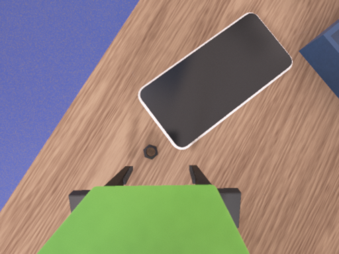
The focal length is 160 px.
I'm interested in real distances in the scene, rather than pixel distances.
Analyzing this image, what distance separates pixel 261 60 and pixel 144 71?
0.394ft

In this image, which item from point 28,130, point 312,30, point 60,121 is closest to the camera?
point 60,121

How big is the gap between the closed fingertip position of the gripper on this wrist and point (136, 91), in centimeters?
7.9

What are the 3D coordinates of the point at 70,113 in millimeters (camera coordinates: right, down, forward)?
(-97, -13, 159)

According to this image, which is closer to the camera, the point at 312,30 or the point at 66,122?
the point at 66,122

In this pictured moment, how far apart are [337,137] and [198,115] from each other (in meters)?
0.151

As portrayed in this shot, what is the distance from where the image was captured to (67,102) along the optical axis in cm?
109.2

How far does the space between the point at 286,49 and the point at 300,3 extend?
58 millimetres

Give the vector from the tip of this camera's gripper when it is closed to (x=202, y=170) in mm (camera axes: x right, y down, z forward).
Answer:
(41, 5, 8)

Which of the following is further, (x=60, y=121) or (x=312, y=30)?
(x=312, y=30)

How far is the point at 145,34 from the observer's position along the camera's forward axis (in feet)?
0.556

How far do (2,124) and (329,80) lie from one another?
1549mm

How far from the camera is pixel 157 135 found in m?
0.161

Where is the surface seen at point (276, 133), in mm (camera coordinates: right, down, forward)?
(111, 7, 167)

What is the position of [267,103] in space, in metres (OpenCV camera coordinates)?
(0.103, -0.025, 0.169)

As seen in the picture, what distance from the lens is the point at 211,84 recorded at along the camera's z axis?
0.524ft

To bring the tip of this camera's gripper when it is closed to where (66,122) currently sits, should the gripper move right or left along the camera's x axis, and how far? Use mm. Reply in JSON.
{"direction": "left", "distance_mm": 93}

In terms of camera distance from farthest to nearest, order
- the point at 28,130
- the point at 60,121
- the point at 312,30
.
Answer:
the point at 28,130 > the point at 312,30 > the point at 60,121

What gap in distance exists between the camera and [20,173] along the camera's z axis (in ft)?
3.413

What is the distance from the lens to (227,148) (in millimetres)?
163

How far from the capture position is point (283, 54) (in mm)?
166

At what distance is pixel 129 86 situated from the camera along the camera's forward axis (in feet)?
0.538

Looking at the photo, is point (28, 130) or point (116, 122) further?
point (28, 130)

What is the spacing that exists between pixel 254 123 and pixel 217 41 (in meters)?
0.092

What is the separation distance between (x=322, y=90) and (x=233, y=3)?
0.134 m

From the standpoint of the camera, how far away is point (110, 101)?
6.37 inches
